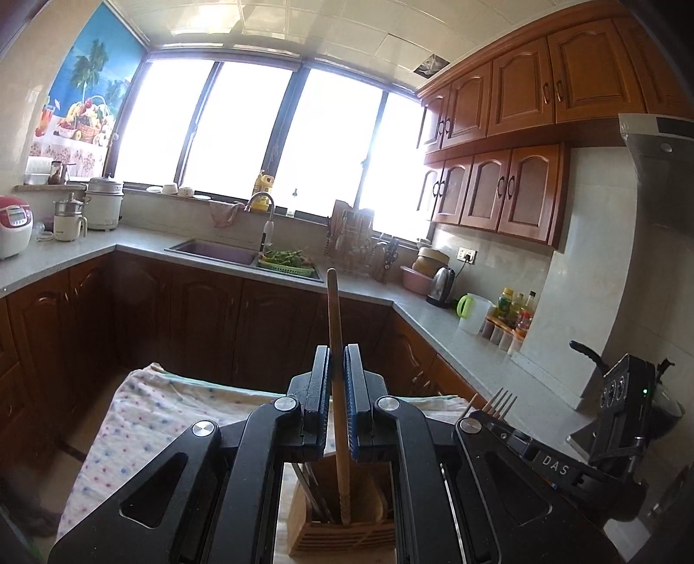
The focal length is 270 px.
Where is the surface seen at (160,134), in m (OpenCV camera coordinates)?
(-1.301, -1.128, 1.457)

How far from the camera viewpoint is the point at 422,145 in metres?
1.560

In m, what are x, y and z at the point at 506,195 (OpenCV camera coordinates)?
(0.754, -0.388, 0.948)

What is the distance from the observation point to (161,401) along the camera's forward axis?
0.361 m

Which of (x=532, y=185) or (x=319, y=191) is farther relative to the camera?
(x=319, y=191)

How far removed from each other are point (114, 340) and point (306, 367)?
1.088 metres

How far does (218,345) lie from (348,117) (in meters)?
1.743

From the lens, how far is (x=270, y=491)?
0.168 feet

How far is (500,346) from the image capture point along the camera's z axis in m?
0.946

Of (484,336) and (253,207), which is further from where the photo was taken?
(253,207)

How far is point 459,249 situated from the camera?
1.656 m

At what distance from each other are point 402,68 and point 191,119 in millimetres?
1554

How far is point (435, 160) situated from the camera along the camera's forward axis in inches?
61.25

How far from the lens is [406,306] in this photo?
1.246 meters

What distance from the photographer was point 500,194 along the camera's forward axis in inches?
38.65

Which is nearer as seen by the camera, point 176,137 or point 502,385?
point 502,385

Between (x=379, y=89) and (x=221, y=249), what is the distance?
1673mm

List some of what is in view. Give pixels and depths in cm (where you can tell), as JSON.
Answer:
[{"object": "cloth", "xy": [143, 417], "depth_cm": 31.3}, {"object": "long wooden stick", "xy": [335, 330], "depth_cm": 12.9}, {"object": "speckled grey stone counter", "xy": [443, 330], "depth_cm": 102.6}, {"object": "holder", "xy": [343, 534]}]
